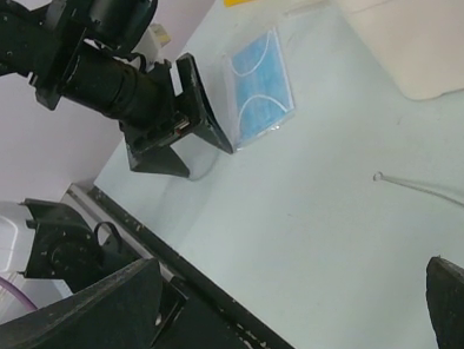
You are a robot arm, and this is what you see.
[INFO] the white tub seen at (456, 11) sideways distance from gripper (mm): 119 right
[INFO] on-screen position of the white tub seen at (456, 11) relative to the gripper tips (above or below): above
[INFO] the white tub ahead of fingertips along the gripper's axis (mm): 246
